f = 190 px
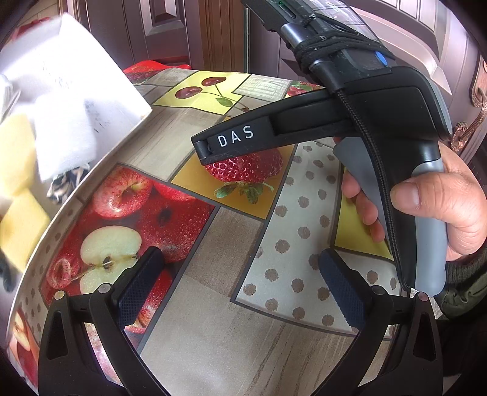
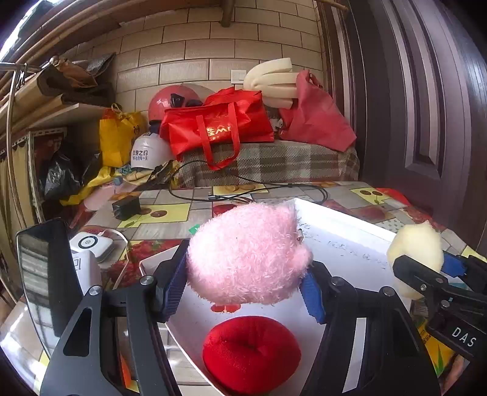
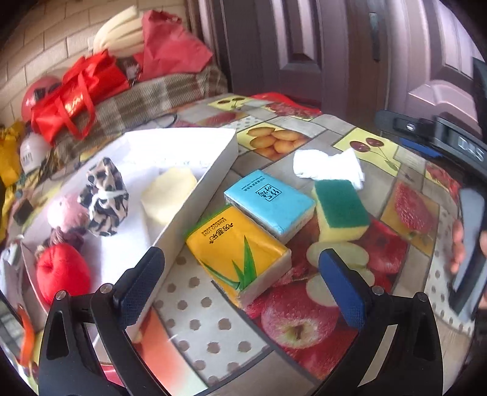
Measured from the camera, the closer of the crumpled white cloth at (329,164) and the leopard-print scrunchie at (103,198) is the leopard-print scrunchie.
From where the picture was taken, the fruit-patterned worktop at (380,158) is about 240 millimetres away.
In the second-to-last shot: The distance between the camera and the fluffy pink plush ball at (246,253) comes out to 89 millimetres.
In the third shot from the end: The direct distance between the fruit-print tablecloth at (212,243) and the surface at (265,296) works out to 47 millimetres.
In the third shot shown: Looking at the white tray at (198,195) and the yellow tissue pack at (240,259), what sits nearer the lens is the yellow tissue pack.
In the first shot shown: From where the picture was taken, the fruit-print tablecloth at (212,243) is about 118 millimetres away.
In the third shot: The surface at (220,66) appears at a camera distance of 692 millimetres.
